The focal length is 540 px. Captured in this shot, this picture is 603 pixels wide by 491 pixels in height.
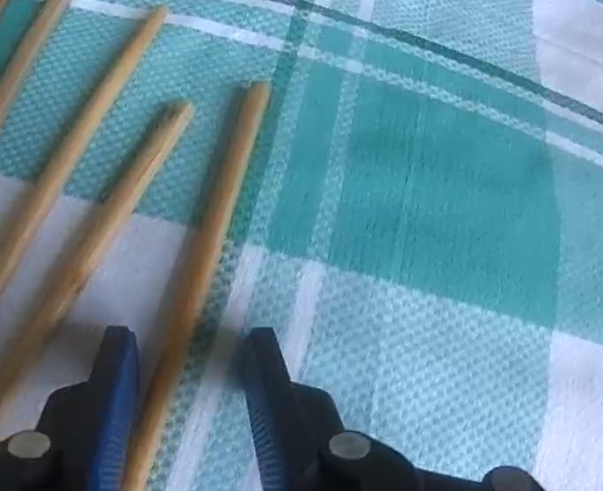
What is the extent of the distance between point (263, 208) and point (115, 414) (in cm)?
7.5

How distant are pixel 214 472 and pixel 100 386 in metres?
0.04

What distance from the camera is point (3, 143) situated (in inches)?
5.38

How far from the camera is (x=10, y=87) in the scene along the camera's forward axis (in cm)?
14.1

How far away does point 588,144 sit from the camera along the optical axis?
0.609ft

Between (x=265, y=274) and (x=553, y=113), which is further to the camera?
(x=553, y=113)

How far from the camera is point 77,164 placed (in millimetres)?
140

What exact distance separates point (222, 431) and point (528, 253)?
0.343 ft

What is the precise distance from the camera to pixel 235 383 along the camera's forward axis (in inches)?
4.96

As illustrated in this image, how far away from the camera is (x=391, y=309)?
0.467 feet

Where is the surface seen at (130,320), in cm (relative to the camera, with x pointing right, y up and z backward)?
(-4.1, -1.9, -12.6)

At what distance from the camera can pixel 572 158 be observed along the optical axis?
0.591 feet

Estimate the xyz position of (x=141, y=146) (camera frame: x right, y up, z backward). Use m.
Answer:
(-0.045, 0.028, -0.146)

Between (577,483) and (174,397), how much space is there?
118mm

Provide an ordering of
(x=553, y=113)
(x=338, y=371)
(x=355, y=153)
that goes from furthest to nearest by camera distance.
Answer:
(x=553, y=113), (x=355, y=153), (x=338, y=371)

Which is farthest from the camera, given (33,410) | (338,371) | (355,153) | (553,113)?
(553,113)

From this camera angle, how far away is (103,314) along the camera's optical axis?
0.411 ft

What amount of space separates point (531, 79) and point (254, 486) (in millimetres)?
173

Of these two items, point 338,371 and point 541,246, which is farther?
point 541,246

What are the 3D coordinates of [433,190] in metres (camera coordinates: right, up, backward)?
(0.041, 0.016, -0.161)

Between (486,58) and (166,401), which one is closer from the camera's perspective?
(166,401)

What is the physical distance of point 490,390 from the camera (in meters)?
0.14
